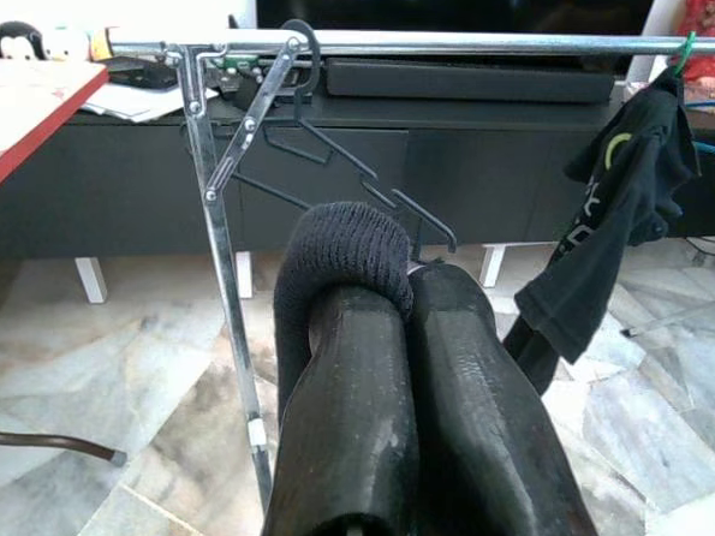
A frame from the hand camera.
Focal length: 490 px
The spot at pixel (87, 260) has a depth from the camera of 48.3 inches.
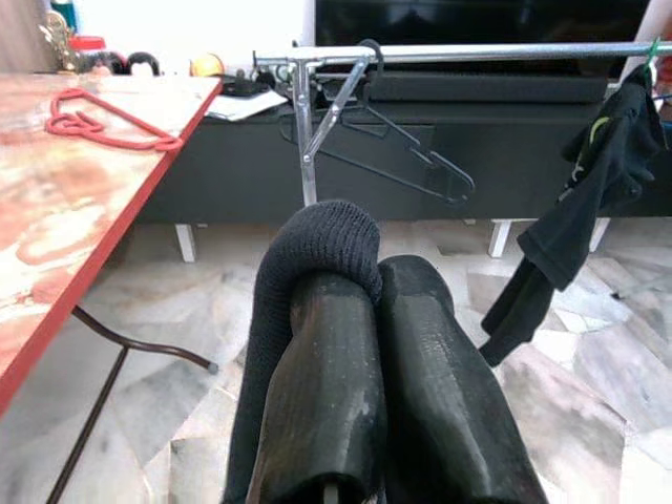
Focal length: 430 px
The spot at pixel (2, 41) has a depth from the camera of 44.2 inches.
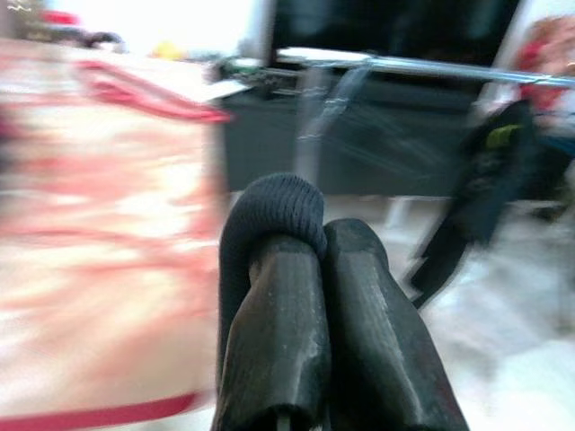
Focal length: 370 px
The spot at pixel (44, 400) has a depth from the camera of 6.7 inches.
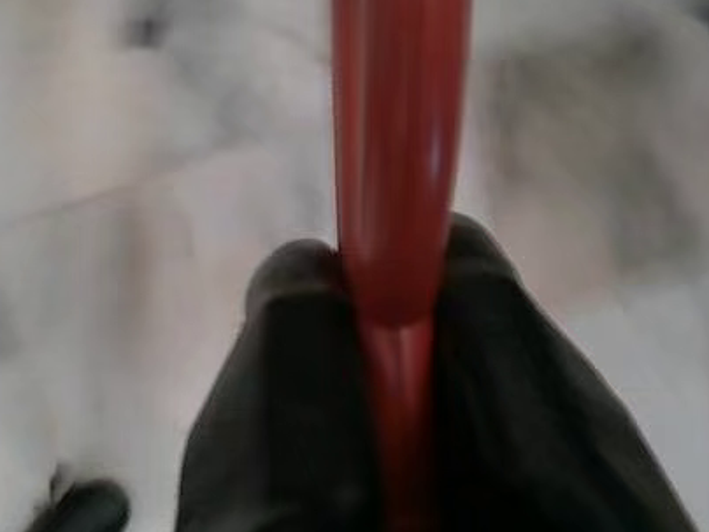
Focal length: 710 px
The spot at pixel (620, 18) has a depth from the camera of 35.2 inches.
